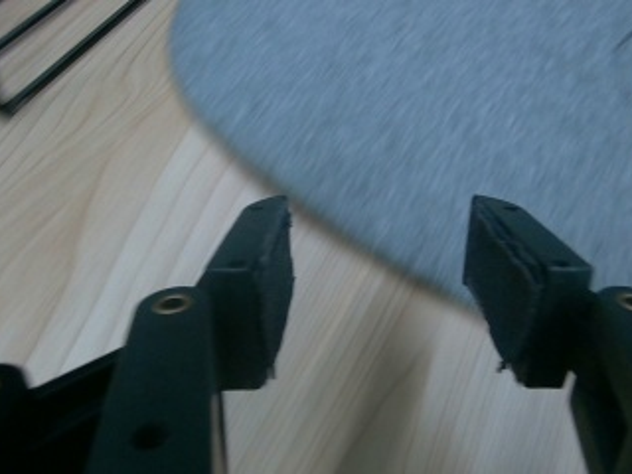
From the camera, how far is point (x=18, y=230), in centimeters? about 15.7 cm
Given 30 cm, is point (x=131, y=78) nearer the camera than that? yes
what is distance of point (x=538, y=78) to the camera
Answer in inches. about 6.9 in
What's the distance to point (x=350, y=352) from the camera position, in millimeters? about 128 mm
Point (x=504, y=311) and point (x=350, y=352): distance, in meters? about 0.057 m
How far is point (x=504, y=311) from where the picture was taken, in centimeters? about 8.2 cm
